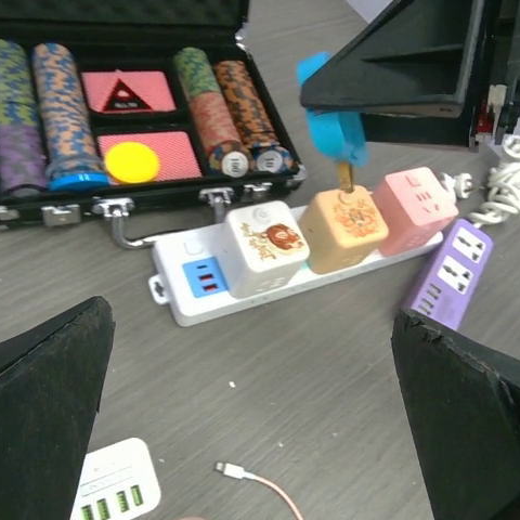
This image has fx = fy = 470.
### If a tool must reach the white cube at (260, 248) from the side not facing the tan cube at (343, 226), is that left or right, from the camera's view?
left

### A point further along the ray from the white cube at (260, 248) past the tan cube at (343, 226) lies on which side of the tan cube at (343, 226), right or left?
right

